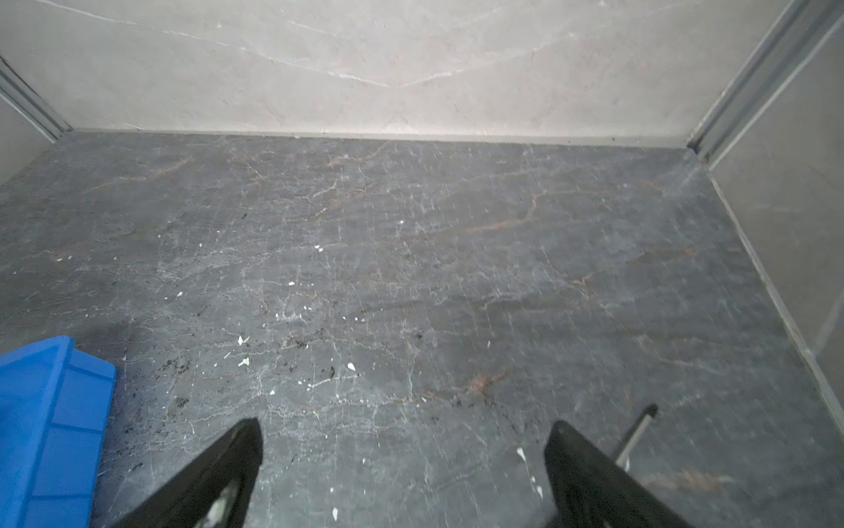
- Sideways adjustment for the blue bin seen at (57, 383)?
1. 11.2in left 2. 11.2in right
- 1.
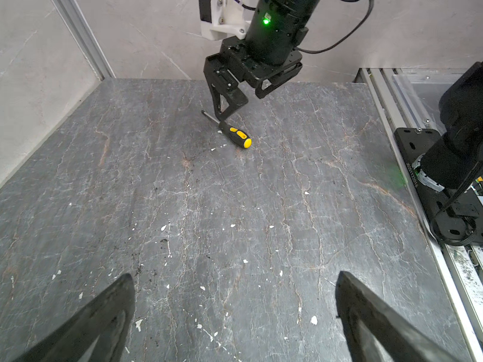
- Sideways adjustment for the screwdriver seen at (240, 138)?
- 0.6in right.
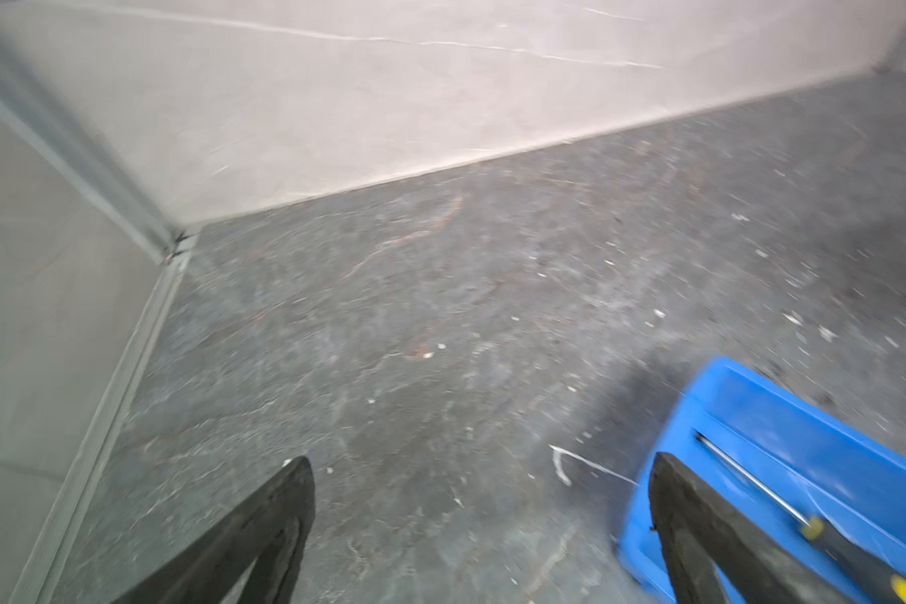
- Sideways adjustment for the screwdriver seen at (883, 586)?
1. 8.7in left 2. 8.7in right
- 2.
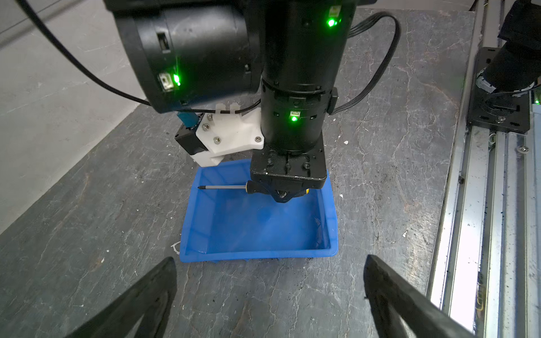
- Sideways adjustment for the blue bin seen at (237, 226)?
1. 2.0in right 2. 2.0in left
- 2.
